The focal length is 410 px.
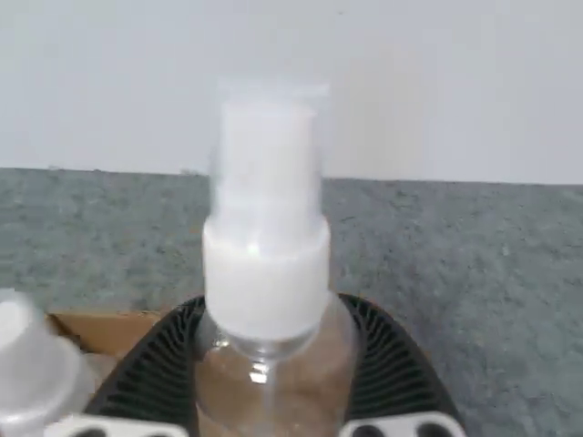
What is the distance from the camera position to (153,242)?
330mm

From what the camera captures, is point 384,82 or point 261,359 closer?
point 261,359

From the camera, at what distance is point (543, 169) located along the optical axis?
0.394m

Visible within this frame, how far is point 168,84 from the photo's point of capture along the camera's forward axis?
329 millimetres

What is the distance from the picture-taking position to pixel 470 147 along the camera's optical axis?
1.251 feet

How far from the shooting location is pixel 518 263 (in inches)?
13.02

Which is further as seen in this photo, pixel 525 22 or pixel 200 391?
pixel 525 22

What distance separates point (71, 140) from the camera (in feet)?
1.180

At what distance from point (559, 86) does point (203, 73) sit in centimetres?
29.5

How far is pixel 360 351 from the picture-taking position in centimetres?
9.8

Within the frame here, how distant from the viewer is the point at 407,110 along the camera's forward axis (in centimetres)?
35.2

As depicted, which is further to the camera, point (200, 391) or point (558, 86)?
point (558, 86)

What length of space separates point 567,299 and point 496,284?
0.055 metres

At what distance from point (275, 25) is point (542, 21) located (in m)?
0.201

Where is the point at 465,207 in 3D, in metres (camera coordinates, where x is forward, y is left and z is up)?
(0.364, -0.147, 0.011)

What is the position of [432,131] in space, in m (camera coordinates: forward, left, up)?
(0.367, -0.119, 0.078)

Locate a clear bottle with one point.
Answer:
(274,365)

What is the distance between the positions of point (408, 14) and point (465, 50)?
0.057m
